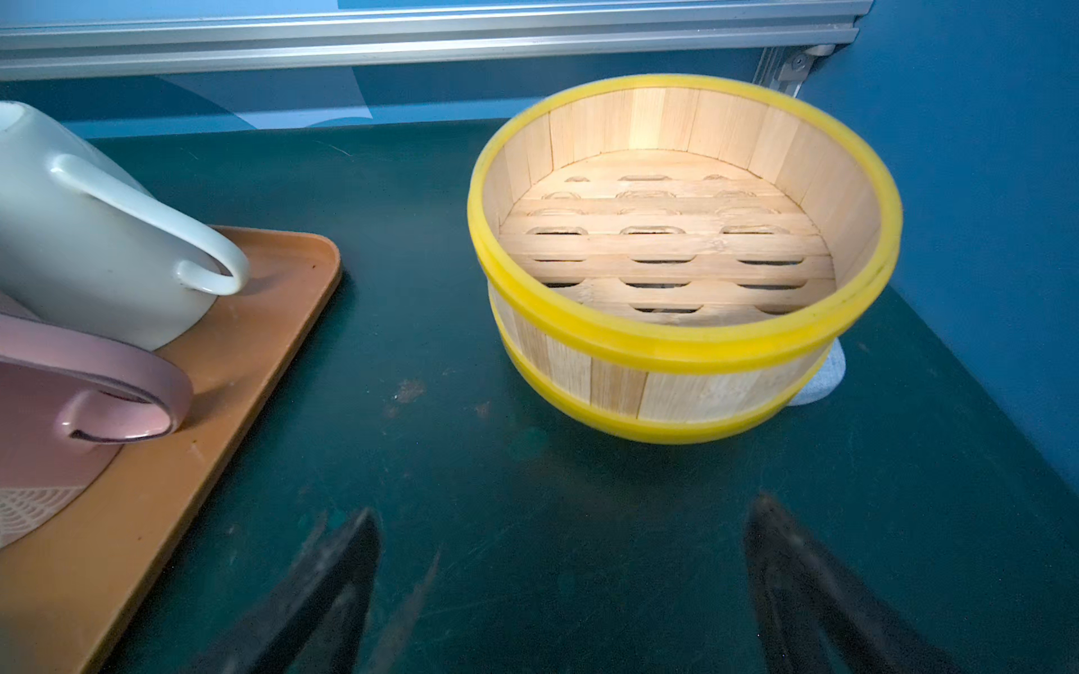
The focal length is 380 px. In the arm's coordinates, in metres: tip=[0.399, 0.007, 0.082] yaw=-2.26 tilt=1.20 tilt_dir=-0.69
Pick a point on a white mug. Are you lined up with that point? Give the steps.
White mug: pixel (107, 260)
Where the gripper would land, going straight down: (541, 586)
Error right in the picture ≈ -0.204 m
Error up in the picture ≈ 0.106 m
Picture right, in the arm's axes = (cos(yaw), sin(yaw)) = (cos(-2.26), sin(-2.26)) = (-0.636, -0.772)
Picture up, in the arm's axes = (-sin(yaw), cos(yaw)) = (0.772, -0.636)
Move = error right × picture right + error up × picture up = -0.204 × (-0.636, -0.772) + 0.106 × (0.772, -0.636) = (0.212, 0.090) m
Target = tip + move = (0.399, 0.007) + (0.212, 0.090) = (0.611, 0.097) m
Distance to move = √(0.212² + 0.090²) = 0.230 m
Lined up (within 0.02 m)? 0.230 ≥ 0.02, so no
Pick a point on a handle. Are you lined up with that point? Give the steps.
Handle: pixel (118, 190)
Where the gripper would land, going straight down: (541, 586)
Error right in the picture ≈ -0.184 m
Error up in the picture ≈ 0.117 m
Picture right, in the arm's axes = (cos(yaw), sin(yaw)) = (cos(-2.26), sin(-2.26)) = (-0.636, -0.772)
Picture up, in the arm's axes = (-sin(yaw), cos(yaw)) = (0.772, -0.636)
Move = error right × picture right + error up × picture up = -0.184 × (-0.636, -0.772) + 0.117 × (0.772, -0.636) = (0.207, 0.068) m
Target = tip + move = (0.399, 0.007) + (0.207, 0.068) = (0.606, 0.075) m
Distance to move = √(0.207² + 0.068²) = 0.218 m
Lined up (within 0.02 m)? 0.218 ≥ 0.02, so no
